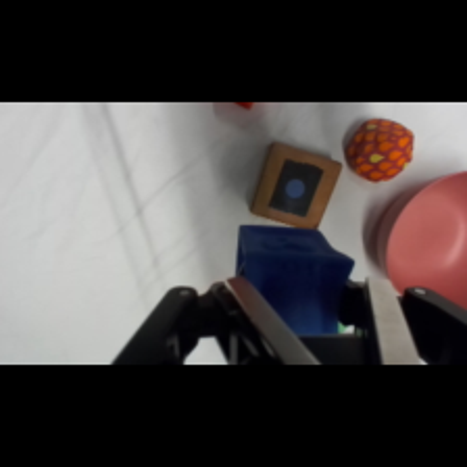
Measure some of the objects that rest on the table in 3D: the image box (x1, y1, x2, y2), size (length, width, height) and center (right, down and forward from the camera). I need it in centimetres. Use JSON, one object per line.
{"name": "orange patterned ball", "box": [346, 119, 415, 183], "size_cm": [6.4, 6.3, 5.1], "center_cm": [17.1, -10.0, 30.7]}

